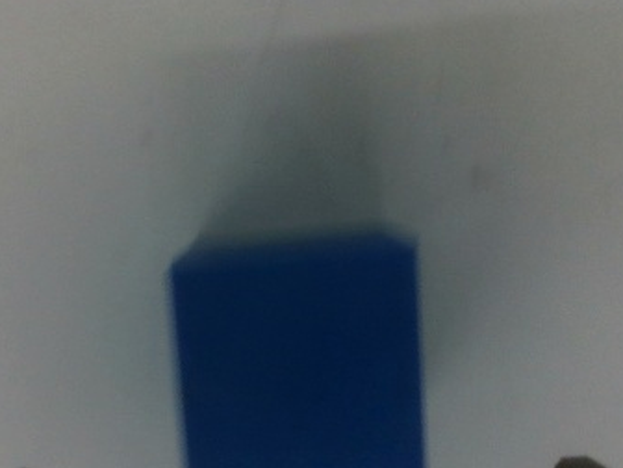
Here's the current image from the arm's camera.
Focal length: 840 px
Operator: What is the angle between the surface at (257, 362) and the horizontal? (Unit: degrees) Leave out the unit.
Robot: 4
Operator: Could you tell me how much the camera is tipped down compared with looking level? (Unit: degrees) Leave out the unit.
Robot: 84
